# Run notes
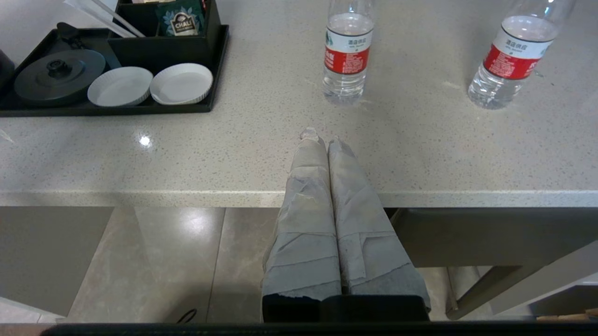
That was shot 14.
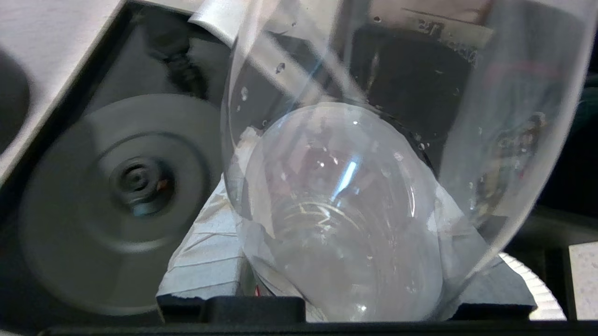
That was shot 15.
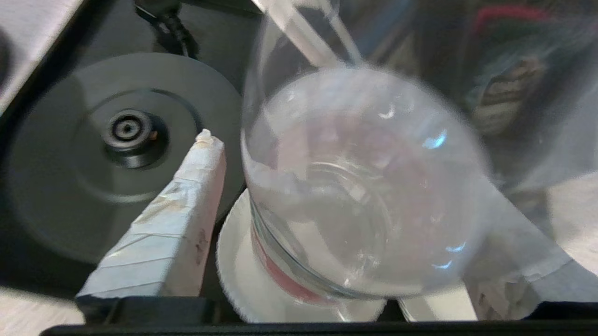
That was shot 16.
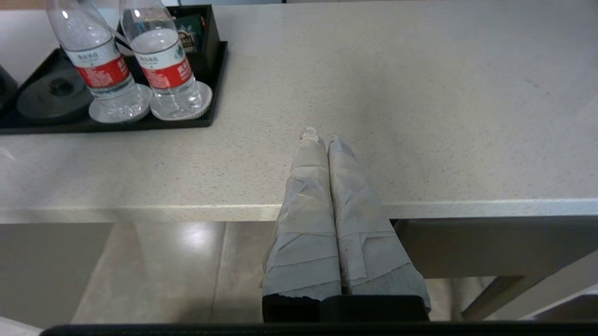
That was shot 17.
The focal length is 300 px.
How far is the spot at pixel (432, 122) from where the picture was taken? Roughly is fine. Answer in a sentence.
From the look of it, the spot at pixel (432, 122) is 48 centimeters from the camera.
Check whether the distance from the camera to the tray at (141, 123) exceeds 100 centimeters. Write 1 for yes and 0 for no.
0
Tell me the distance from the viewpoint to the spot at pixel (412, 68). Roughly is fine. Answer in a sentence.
From the look of it, the spot at pixel (412, 68) is 59 centimeters from the camera.
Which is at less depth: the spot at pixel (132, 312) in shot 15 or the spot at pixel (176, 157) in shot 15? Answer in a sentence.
The spot at pixel (132, 312) in shot 15 and the spot at pixel (176, 157) in shot 15 differ in depth, and the closer of them is the spot at pixel (132, 312) in shot 15.
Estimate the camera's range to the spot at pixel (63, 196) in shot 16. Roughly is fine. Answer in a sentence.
The spot at pixel (63, 196) in shot 16 sits 17 centimeters from the camera.
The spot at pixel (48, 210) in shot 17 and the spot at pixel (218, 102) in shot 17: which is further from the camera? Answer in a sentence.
Measured from the camera, the farther of the spot at pixel (48, 210) in shot 17 and the spot at pixel (218, 102) in shot 17 is the spot at pixel (218, 102) in shot 17.
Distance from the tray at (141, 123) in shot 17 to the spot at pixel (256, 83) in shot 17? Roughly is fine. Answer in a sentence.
The spot at pixel (256, 83) in shot 17 and the tray at (141, 123) in shot 17 sit about 21 centimeters from each other.
